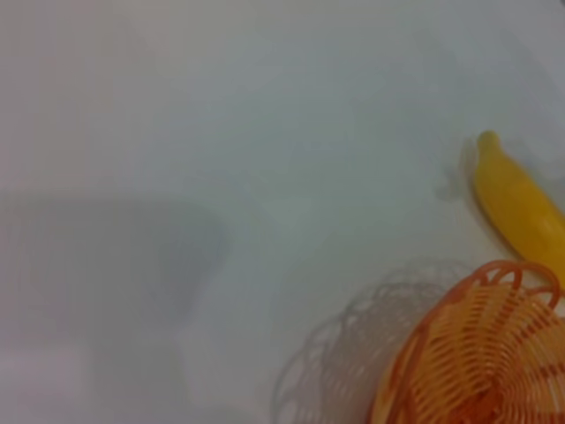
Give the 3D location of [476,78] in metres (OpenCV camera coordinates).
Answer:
(0.171, -0.117, 0.466)

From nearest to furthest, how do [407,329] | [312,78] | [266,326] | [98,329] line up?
[98,329], [266,326], [407,329], [312,78]

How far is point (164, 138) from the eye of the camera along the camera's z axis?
0.837 feet

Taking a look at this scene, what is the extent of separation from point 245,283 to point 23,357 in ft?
0.308

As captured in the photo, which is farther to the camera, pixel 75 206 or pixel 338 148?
pixel 338 148

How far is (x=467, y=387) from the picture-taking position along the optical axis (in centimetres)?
25.4

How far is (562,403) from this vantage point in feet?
0.888

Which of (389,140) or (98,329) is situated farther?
(389,140)

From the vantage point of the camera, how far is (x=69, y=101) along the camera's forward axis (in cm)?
23.7

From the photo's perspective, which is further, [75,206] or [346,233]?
[346,233]

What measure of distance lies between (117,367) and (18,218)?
2.60 inches

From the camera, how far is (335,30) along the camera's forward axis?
15.07 inches

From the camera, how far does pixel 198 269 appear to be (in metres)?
0.229

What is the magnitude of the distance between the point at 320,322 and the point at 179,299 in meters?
0.069

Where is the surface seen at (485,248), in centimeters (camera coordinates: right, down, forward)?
(13.4, 2.2, 34.8)

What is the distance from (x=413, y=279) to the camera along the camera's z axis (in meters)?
0.299

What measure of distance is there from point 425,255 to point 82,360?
0.201 metres

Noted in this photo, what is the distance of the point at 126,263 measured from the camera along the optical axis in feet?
0.701

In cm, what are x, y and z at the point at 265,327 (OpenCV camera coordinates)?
(-0.5, 4.9, 23.3)

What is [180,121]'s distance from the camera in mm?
265

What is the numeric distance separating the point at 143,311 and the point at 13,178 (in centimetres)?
7.0

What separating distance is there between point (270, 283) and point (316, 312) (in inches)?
1.03

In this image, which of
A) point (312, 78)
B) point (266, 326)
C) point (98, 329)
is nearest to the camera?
point (98, 329)
